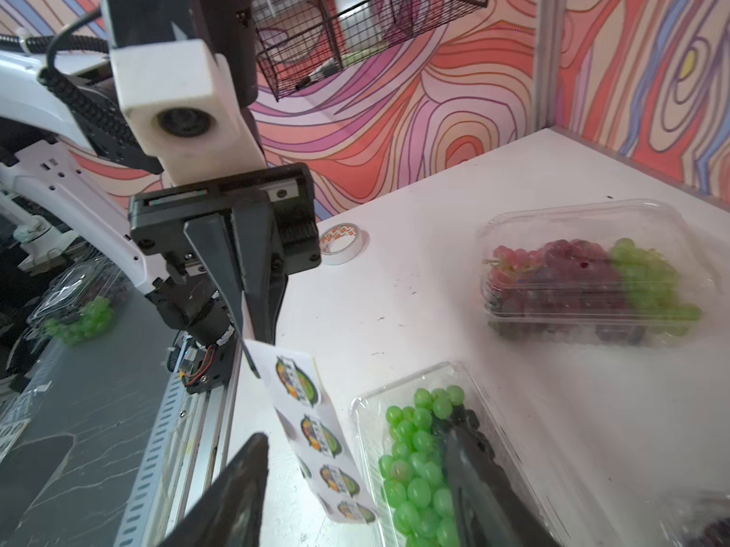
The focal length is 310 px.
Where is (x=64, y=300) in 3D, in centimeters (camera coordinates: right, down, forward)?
(-63.7, 5.3, 63.8)

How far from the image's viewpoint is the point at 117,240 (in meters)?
0.396

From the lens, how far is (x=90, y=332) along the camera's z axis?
65.3 cm

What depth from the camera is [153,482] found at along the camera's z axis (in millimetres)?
388

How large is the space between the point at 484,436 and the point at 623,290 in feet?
0.675

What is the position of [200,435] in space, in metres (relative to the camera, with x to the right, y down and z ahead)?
(-0.227, 0.208, 0.418)

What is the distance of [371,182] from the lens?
76.1 cm

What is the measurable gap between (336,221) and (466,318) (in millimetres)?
376

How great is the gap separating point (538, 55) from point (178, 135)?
0.790 metres

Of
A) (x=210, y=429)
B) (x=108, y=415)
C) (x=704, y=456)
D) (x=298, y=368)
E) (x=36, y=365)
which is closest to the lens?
(x=298, y=368)

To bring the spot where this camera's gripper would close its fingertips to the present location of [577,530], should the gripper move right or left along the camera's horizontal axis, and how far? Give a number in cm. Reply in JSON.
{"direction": "right", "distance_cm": 17.2}

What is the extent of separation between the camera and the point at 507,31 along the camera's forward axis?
62.5 centimetres

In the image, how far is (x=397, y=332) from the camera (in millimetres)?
434

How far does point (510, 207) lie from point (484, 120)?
0.282m

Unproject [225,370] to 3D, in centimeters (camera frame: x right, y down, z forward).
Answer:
(-21.6, 13.9, 47.0)

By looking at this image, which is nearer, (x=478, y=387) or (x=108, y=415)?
(x=478, y=387)

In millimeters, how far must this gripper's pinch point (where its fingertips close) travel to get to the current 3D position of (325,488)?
60

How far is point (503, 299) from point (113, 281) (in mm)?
816

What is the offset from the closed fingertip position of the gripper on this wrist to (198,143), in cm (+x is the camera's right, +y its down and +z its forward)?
(-6.6, -9.9, 2.7)

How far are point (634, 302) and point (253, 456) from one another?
1.263 feet

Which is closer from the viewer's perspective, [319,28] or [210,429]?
[210,429]

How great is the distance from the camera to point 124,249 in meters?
0.401

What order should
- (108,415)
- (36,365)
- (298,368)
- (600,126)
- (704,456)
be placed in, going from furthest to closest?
1. (36,365)
2. (600,126)
3. (108,415)
4. (704,456)
5. (298,368)

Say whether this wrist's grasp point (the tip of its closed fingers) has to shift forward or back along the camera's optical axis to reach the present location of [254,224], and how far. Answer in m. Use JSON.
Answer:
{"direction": "forward", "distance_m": 0.070}

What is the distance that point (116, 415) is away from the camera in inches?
19.18

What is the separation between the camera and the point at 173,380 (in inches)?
19.68
